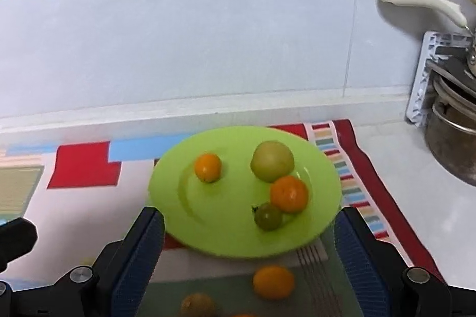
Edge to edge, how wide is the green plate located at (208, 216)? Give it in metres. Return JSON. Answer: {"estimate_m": 0.215}
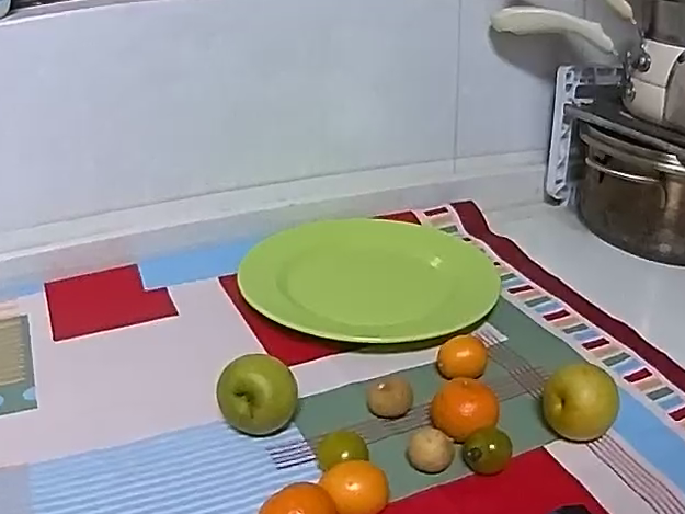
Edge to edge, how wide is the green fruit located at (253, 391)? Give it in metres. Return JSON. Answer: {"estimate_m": 0.048}
